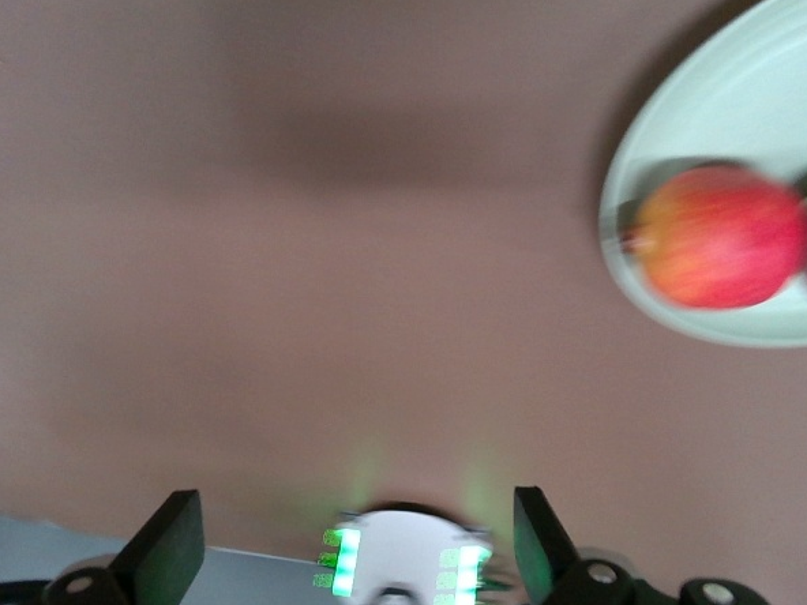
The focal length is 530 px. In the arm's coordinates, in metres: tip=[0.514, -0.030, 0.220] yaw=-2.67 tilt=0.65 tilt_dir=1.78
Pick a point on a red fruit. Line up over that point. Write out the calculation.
Red fruit: pixel (719, 237)
Spot straight below the gripper: (439, 165)
Offset right in the image ~ 0.143 m
Offset up in the image ~ 0.007 m, ignoring height (the point only appears below the landing spot because of the viewpoint)
Image right, in the arm's axes = (cos(yaw), sin(yaw)) = (cos(-2.67), sin(-2.67)) = (-0.891, -0.454)
Image up, in the arm's axes = (-sin(yaw), cos(yaw)) = (0.454, -0.891)
Move = offset right * image right + offset up * image up = 0.143 * (-0.891, -0.454) + 0.007 * (0.454, -0.891) = (-0.124, -0.071) m
Target = tip + move = (0.514, -0.030) + (-0.124, -0.071) = (0.390, -0.101) m
Length of the move = sqrt((-0.124)**2 + (-0.071)**2) = 0.143 m
Lined up already (within 0.02 m)? 0.143 >= 0.02, so no
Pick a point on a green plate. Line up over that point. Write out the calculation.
Green plate: pixel (746, 101)
Spot straight below the gripper: (439, 165)
Offset right in the image ~ 0.153 m
Offset up in the image ~ 0.052 m
Image right, in the arm's axes = (cos(yaw), sin(yaw)) = (cos(-2.67), sin(-2.67)) = (-0.891, -0.454)
Image up, in the arm's axes = (-sin(yaw), cos(yaw)) = (0.454, -0.891)
Move = offset right * image right + offset up * image up = 0.153 * (-0.891, -0.454) + 0.052 * (0.454, -0.891) = (-0.113, -0.116) m
Target = tip + move = (0.514, -0.030) + (-0.113, -0.116) = (0.401, -0.146) m
Length of the move = sqrt((-0.113)**2 + (-0.116)**2) = 0.162 m
Lined up already (within 0.02 m)? 0.162 >= 0.02, so no
